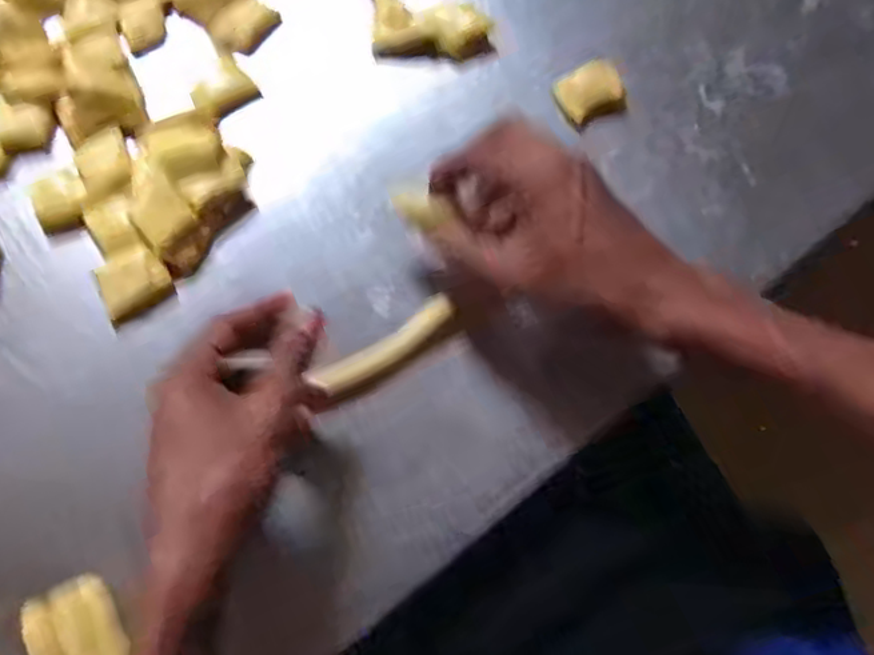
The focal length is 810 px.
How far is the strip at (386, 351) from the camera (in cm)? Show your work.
Edge pixels: (314, 397), (456, 309)
Physical size: about 10.0 cm
Size in the image = sqrt((456 - 314)^2 + (397 - 309)^2) = 167 px
Depth = focal length * physical size / size in the image = 810 * 10.0 / 167 = 48.5 cm
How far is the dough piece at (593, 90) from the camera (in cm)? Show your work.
Edge pixels: (557, 107), (622, 80)
Physical size: about 4.7 cm
Size in the image = sqrt((622 - 557)^2 + (107 - 80)^2) = 70 px
Depth = focal length * physical size / size in the image = 810 * 4.7 / 70 = 54.4 cm
